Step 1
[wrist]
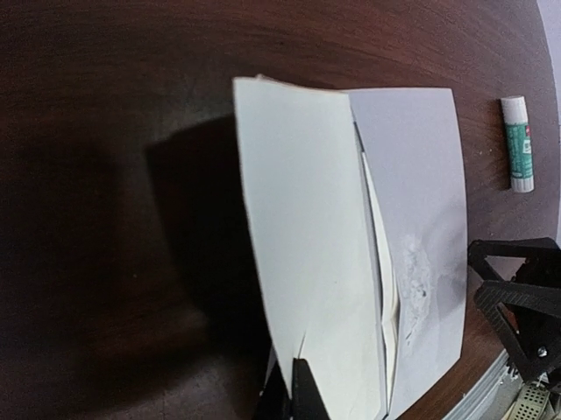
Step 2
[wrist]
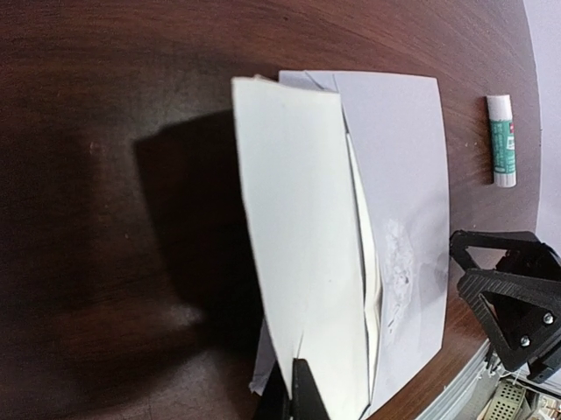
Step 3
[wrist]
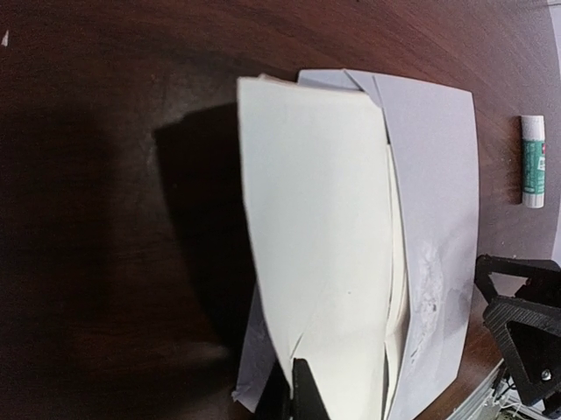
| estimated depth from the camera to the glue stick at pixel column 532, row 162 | 206 millimetres |
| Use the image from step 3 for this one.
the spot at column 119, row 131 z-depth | 64 millimetres |
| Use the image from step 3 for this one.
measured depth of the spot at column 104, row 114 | 61 millimetres |
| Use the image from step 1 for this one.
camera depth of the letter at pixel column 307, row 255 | 107 millimetres |
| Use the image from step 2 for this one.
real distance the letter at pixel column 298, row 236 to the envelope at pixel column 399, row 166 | 82 millimetres |
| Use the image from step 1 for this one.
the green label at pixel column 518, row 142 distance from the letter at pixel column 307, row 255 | 234 millimetres |
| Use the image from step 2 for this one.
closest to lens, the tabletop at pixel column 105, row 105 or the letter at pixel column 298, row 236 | The tabletop |
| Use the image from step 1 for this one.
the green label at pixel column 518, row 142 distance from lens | 202 millimetres |
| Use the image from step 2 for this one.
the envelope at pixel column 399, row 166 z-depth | 149 millimetres |
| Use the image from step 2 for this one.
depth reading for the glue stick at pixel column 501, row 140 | 219 millimetres |
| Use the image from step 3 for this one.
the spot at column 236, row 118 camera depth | 80 millimetres |
